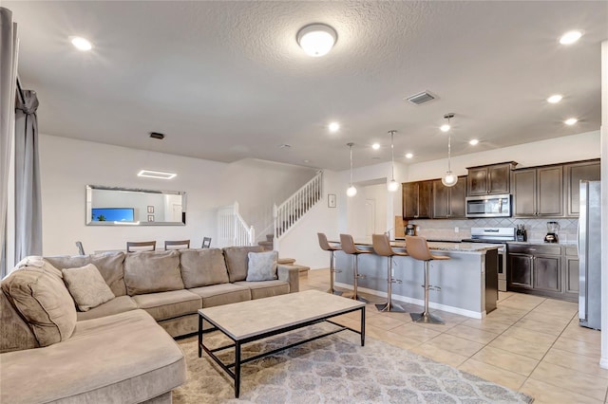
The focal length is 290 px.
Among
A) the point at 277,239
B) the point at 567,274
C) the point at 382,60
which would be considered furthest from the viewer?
the point at 277,239

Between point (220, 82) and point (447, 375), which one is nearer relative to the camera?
point (447, 375)

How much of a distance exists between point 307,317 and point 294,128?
10.0ft

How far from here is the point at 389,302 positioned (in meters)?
4.26

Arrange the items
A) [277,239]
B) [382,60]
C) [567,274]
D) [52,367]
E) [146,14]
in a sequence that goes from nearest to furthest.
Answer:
1. [52,367]
2. [146,14]
3. [382,60]
4. [567,274]
5. [277,239]

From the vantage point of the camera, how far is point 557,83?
3.16 meters

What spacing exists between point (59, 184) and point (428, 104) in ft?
20.4

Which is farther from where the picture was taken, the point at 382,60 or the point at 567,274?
the point at 567,274

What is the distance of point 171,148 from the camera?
19.7 feet

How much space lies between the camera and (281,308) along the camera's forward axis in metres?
2.77

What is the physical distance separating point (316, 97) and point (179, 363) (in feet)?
9.72

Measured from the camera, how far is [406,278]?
187 inches

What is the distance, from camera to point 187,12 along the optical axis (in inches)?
83.0

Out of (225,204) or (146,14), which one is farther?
(225,204)

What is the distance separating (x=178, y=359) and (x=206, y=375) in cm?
79

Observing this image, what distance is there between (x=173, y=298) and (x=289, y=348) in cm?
137

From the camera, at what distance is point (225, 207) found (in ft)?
22.8

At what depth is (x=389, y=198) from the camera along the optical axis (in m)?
7.37

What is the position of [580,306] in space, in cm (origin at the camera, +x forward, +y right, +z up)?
(361, 340, -129)

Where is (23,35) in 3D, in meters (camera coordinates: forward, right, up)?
(2.36, -2.25, 1.34)

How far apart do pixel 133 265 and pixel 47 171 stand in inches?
131

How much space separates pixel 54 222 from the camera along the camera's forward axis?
5.21 m

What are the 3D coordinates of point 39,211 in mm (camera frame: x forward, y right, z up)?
(3268, -2938, -100)
